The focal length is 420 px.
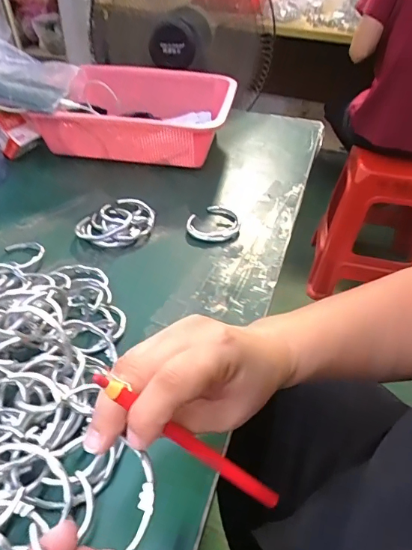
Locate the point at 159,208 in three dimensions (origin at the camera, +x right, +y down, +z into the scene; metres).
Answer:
(-0.061, -0.086, 0.538)

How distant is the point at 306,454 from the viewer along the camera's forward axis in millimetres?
428

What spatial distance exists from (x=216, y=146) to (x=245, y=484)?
0.52m

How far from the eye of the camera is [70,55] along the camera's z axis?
0.70m

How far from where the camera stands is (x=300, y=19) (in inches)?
51.40

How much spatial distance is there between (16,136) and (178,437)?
54.2cm

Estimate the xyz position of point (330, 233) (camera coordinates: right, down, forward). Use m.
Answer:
(0.409, -0.136, 1.363)

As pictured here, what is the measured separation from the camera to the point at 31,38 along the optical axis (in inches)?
67.24

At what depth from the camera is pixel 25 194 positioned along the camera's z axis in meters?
0.57

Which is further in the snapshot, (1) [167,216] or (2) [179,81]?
(2) [179,81]

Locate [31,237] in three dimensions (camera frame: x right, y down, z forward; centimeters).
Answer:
(-20.6, -4.5, 48.9)

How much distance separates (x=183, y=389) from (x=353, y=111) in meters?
1.34

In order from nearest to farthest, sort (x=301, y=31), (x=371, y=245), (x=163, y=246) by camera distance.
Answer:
(x=163, y=246) < (x=301, y=31) < (x=371, y=245)

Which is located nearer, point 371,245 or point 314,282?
point 314,282

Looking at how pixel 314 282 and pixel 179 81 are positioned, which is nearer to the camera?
pixel 179 81

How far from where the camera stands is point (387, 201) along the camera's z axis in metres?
1.24

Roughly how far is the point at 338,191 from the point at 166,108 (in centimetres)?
80.7

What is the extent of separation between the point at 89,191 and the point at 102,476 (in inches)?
15.57

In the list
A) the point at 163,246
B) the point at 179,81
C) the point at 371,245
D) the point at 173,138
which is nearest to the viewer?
the point at 163,246

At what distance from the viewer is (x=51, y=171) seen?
0.62 m

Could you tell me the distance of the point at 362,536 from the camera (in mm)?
203

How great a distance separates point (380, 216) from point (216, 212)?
1176 millimetres

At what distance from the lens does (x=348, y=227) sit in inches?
52.78
